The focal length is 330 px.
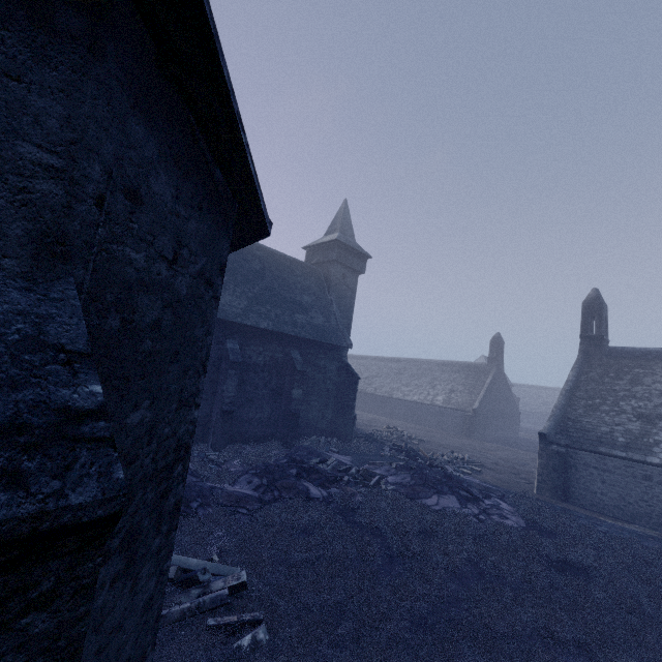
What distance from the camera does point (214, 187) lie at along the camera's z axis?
4.54 metres

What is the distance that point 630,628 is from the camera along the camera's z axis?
684 cm

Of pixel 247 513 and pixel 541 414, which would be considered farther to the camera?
pixel 541 414

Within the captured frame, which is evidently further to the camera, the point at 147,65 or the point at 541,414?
the point at 541,414

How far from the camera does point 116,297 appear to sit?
9.25 feet

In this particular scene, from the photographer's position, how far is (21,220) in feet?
6.58

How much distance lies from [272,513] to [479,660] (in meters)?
6.42

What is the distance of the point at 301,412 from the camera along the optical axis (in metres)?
21.6

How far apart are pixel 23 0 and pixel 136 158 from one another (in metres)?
1.00

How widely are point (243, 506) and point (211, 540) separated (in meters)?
2.05

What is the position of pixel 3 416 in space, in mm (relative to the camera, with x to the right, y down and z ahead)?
(-1457, 380, 1473)

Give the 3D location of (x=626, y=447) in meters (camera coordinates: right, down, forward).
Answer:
(14.32, 5.64, 16.05)

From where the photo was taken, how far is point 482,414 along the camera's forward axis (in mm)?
38125

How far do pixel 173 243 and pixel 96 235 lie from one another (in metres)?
1.17

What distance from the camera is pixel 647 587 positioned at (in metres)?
8.89

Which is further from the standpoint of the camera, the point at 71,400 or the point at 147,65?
the point at 147,65

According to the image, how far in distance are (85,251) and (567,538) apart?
1675cm

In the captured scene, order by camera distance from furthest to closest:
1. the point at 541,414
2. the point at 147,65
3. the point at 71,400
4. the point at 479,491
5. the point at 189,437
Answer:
the point at 541,414, the point at 479,491, the point at 189,437, the point at 147,65, the point at 71,400

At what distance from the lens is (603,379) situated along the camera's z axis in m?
20.0

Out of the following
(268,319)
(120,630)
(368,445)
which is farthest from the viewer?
(368,445)

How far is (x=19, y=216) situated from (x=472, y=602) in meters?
9.58

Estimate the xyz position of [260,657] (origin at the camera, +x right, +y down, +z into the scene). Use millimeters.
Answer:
(-1075, 4953, 5023)

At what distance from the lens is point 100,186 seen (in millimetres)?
2469
